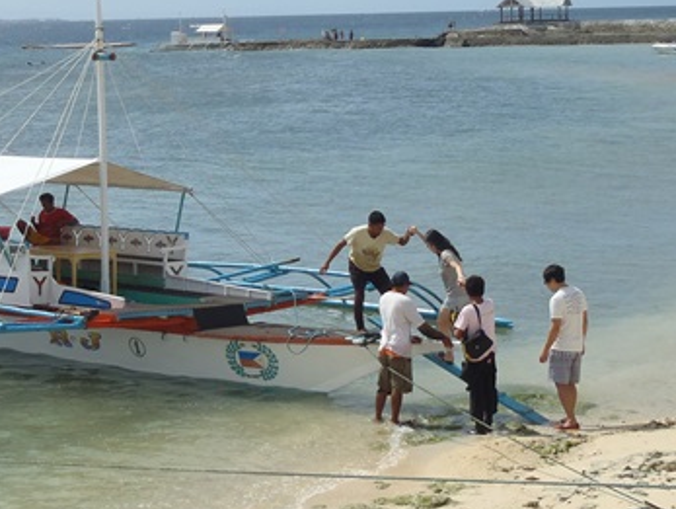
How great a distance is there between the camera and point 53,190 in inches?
1208

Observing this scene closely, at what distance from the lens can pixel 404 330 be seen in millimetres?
12237

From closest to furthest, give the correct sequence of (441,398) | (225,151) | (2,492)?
(2,492)
(441,398)
(225,151)

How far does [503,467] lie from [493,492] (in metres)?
0.76

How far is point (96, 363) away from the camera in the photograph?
15060mm

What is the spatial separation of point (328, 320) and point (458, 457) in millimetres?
6173

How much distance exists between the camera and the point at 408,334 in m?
12.3

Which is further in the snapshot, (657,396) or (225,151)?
(225,151)

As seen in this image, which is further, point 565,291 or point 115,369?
point 115,369

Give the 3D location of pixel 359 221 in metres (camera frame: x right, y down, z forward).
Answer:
(0.45, -0.73, 25.33)

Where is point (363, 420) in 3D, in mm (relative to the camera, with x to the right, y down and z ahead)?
(262, 1822, 13051)

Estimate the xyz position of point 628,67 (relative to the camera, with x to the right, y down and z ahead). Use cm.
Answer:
(1864, -1214, 7614)

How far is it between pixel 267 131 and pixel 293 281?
87.0 ft

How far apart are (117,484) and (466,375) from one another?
145 inches

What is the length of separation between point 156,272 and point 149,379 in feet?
5.36

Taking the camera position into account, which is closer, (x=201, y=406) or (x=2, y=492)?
(x=2, y=492)

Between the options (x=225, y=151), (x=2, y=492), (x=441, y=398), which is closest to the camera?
(x=2, y=492)

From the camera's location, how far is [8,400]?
13751 millimetres

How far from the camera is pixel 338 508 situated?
10410 mm

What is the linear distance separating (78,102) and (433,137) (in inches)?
1232

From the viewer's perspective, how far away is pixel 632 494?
968 centimetres

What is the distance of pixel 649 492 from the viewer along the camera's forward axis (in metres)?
9.69

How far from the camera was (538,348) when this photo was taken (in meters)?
16.1
